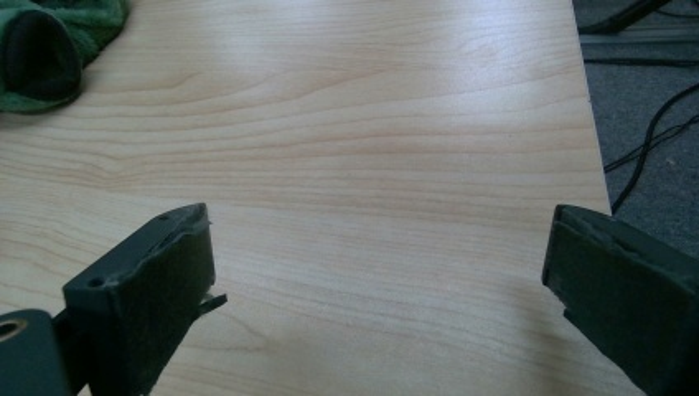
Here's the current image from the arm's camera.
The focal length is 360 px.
i need the depth for the garment cuff at x=83, y=20
Give it in centimetres. Number only.
23.2

i need the depth for the point at x=464, y=264
Give it in centimetres. Number only.
11.7

i need the depth for the point at x=460, y=136
Give it in centimetres. Number only.
14.8

i need the depth for the point at x=599, y=38
Give it in centimetres. Number only.
108.8

i need the depth for the point at x=482, y=355
Give it in centimetres. Number only.
10.1

i need the depth for the point at x=79, y=55
Give it in centimetres. Number only.
23.2

Looking at this photo, what's the depth of the point at x=559, y=322 in centimetres? Number only.
10.2

Report the depth value at the point at x=96, y=47. Give it in centimetres. Number only.
24.1

